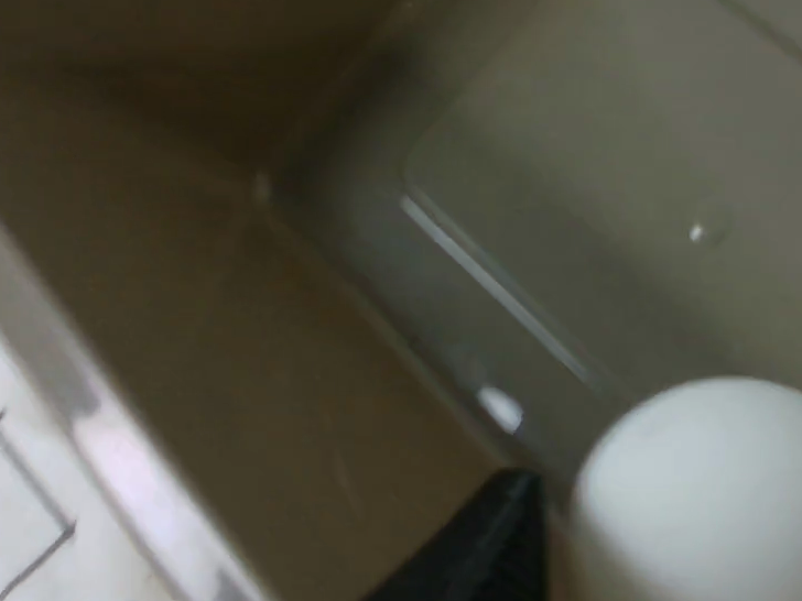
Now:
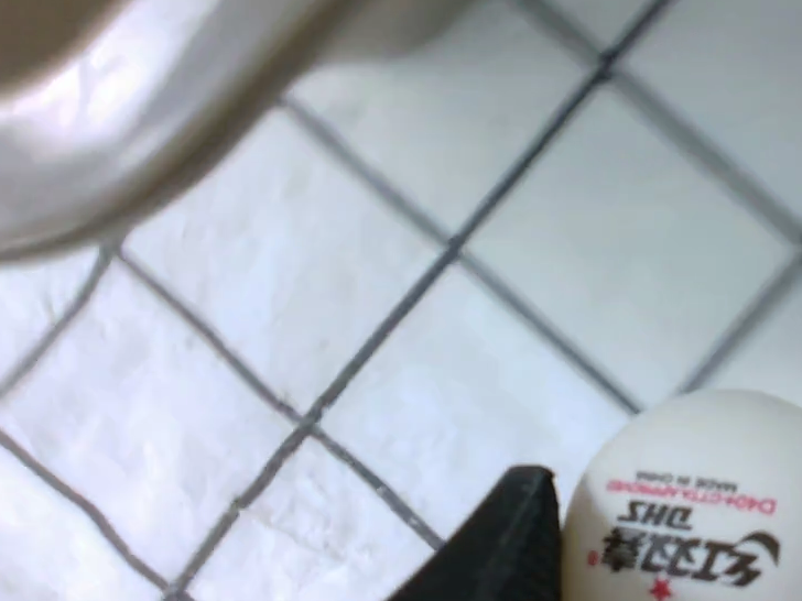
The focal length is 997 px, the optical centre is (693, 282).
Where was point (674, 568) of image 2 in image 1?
moved
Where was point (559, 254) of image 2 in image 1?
out of view
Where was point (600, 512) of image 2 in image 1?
moved
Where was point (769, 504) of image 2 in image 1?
moved
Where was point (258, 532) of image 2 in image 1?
out of view
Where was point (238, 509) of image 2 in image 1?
out of view
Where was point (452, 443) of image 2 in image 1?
out of view
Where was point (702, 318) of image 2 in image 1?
out of view
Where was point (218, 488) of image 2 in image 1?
out of view
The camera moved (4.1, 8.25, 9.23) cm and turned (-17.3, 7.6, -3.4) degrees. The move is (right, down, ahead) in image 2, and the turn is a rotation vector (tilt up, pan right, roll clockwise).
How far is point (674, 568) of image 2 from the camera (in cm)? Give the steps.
Match in image 1: it moved, so can't triangulate
Depth ≈ 10.5 cm
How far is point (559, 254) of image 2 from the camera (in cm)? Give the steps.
Match in image 1: out of view, so can't triangulate
Depth ≈ 16.2 cm
